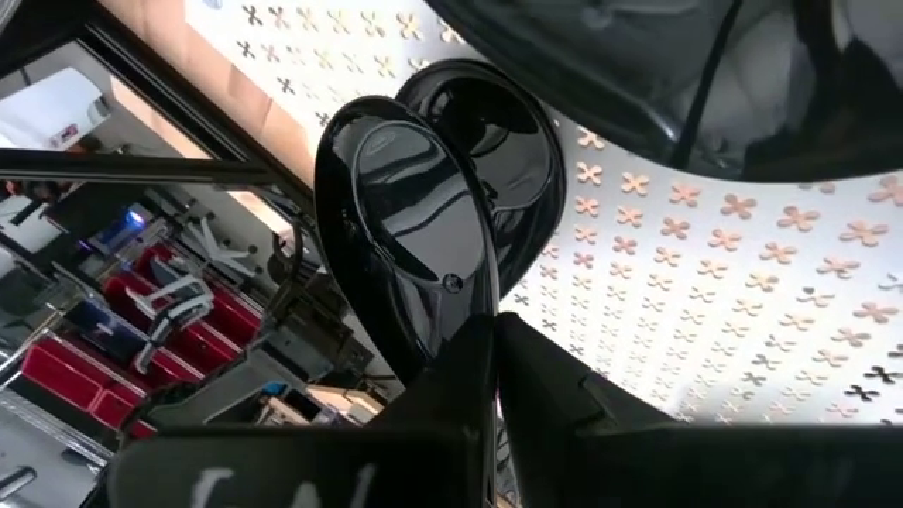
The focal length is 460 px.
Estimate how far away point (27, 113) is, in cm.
275.7
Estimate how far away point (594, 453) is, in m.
0.05
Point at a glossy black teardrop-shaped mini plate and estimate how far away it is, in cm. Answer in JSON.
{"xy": [487, 117], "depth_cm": 10.5}
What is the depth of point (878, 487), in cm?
3.4
